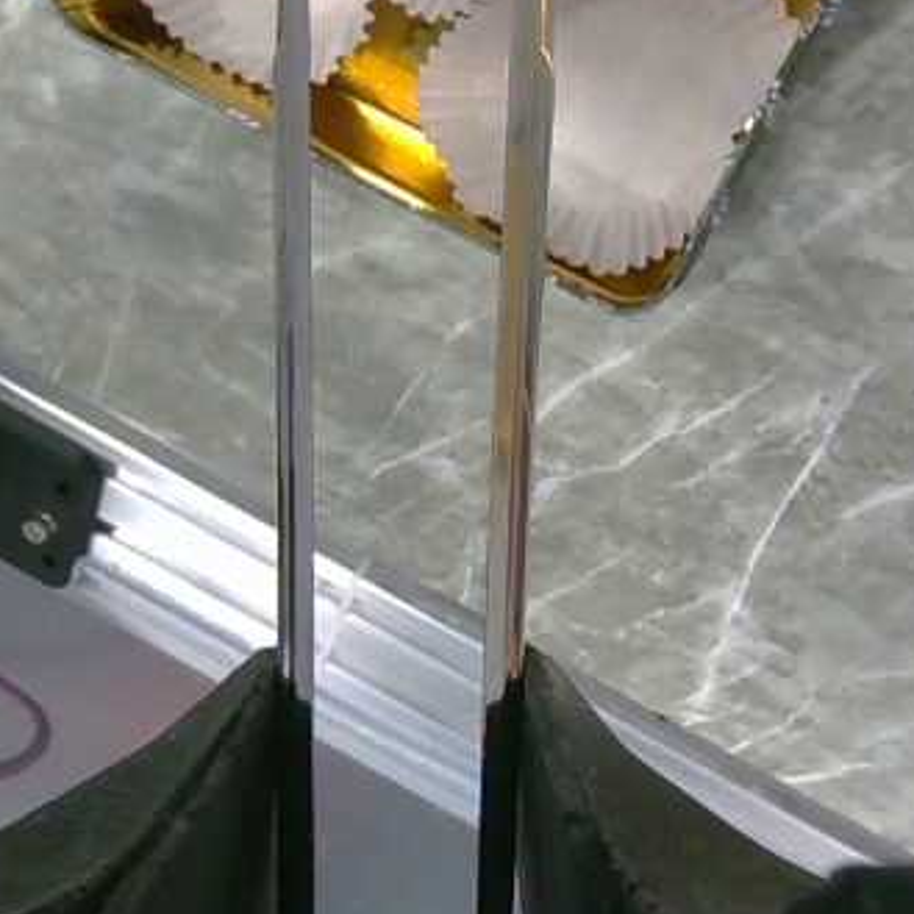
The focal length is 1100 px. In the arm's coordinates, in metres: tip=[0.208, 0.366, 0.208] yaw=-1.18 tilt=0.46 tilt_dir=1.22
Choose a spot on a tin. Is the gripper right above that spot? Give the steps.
Tin: at (365, 145)
Going straight down, the gripper lands at: (627, 316)
Offset right in the picture ≈ -0.072 m
Offset up in the picture ≈ 0.031 m
Picture right, in the arm's axes = (cos(yaw), sin(yaw)) = (cos(-1.18), sin(-1.18)) = (0.381, -0.925)
Picture up, in the arm's axes = (-sin(yaw), cos(yaw)) = (0.925, 0.381)
Move = offset right * picture right + offset up * picture up = -0.072 * (0.381, -0.925) + 0.031 * (0.925, 0.381) = (0.001, 0.078) m
New position = tip + move = (0.208, 0.366) + (0.001, 0.078) = (0.209, 0.444) m
Distance to move = sqrt(0.001^2 + 0.078^2) = 0.078 m
Lined up (within 0.02 m)? 0.078 >= 0.02, so no
